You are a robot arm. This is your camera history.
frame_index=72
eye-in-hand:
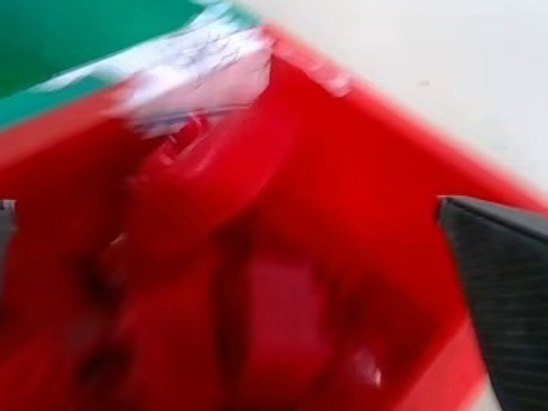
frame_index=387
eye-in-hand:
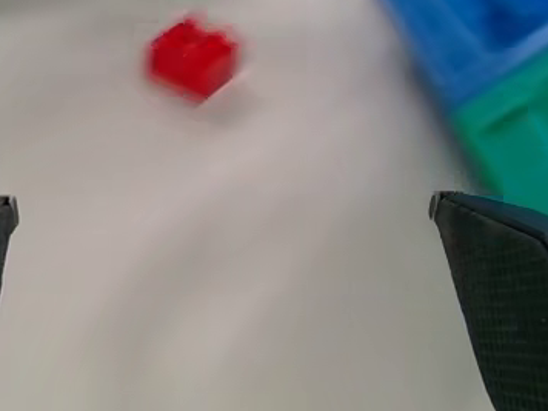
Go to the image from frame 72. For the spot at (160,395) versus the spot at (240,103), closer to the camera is the spot at (160,395).
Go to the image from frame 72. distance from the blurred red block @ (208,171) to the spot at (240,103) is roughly three centimetres
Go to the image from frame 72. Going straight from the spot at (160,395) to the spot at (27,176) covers seven centimetres.
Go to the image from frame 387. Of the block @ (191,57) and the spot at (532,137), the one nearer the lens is the spot at (532,137).
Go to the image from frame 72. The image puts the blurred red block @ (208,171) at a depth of eighteen centimetres.
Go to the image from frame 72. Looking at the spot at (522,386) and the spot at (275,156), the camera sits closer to the spot at (522,386).
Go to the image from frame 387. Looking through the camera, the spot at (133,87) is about twenty-seven centimetres away.
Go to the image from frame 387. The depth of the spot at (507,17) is thirty-three centimetres.
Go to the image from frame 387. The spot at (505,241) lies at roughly nine centimetres from the camera.
